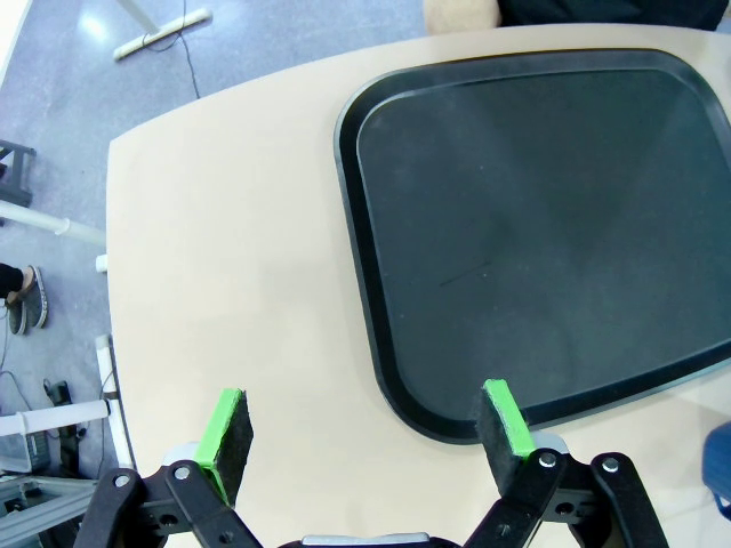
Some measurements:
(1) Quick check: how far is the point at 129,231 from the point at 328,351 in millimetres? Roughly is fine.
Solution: 196
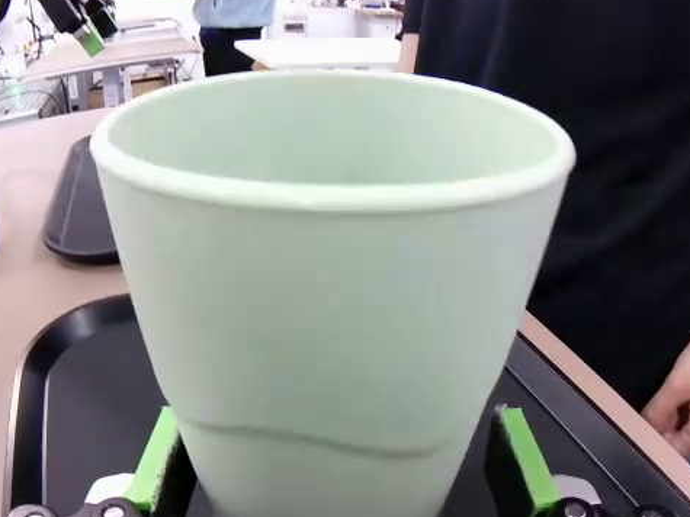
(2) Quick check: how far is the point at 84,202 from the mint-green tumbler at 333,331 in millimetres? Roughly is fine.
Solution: 464
